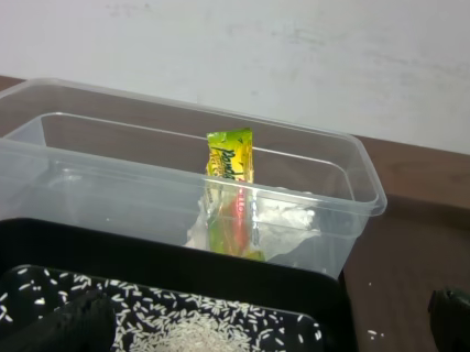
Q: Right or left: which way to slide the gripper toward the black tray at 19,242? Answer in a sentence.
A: To line up with the black tray at 19,242, the gripper must shift left.
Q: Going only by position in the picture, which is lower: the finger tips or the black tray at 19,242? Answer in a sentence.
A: In the picture, the finger tips appear lower than the black tray at 19,242.
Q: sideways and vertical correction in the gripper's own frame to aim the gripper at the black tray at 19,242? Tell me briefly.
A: The gripper should go 18.6 centimetres left and 8.5 centimetres down.
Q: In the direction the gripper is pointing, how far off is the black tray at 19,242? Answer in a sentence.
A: The black tray at 19,242 lies ahead of the gripper tips, along the gripper axis, by 14.5 centimetres.
